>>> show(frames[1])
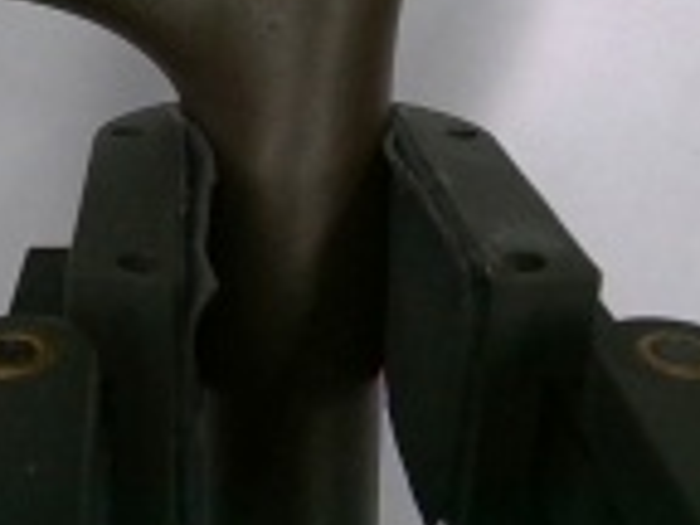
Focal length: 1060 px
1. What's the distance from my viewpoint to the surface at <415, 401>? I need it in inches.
3.7 inches.
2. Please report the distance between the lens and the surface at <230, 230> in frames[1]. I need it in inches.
3.8 inches.
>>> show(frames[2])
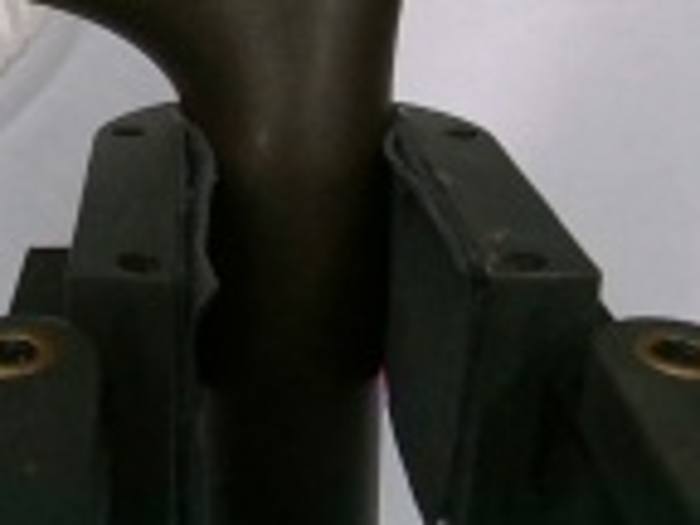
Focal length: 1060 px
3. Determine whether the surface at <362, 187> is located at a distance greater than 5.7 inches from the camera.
No.
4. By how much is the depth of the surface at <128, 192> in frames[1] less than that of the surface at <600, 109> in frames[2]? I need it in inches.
5.9 inches.
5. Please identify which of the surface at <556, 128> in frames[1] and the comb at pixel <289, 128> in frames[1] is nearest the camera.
The comb at pixel <289, 128> in frames[1].
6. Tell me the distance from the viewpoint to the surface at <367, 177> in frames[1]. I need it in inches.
3.9 inches.
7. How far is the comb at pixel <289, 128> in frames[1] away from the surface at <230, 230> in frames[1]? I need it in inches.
0.4 inches.
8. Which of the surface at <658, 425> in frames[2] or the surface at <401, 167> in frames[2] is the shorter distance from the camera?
The surface at <658, 425> in frames[2].
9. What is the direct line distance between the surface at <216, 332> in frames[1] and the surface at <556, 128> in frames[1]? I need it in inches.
2.7 inches.
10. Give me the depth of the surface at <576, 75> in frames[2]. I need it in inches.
9.5 inches.
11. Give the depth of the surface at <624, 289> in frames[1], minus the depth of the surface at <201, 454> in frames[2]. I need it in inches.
1.9 inches.
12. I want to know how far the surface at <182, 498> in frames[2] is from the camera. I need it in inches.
3.3 inches.
